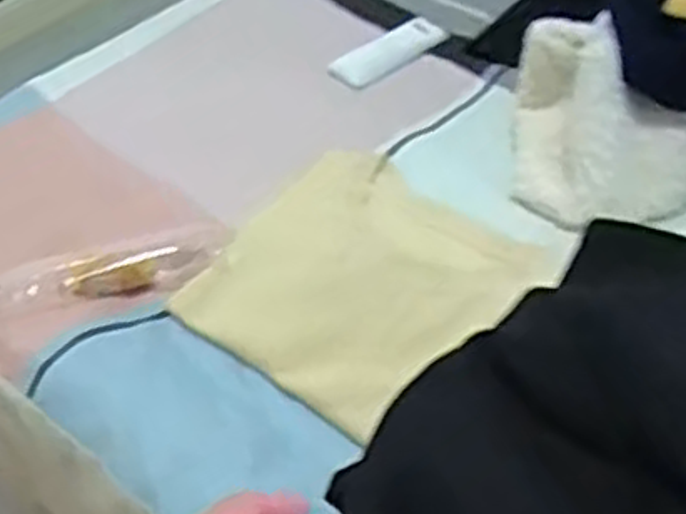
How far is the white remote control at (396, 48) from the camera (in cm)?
107.8
